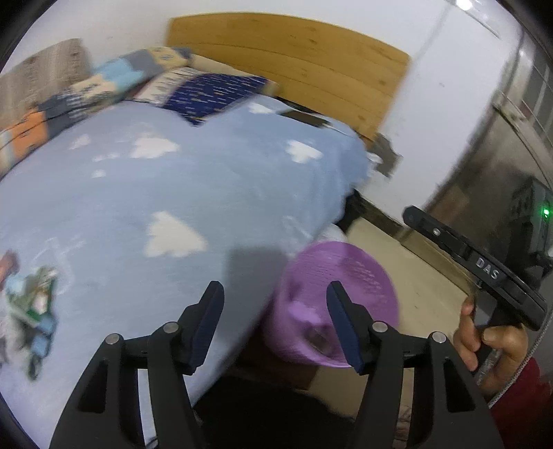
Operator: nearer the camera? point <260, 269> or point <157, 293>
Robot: point <157, 293>
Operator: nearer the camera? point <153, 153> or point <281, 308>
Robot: point <281, 308>
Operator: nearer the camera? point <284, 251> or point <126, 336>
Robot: point <126, 336>
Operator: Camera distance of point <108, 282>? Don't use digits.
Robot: twenty-three centimetres
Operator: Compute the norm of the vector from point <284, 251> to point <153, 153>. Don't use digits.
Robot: thirty-eight centimetres
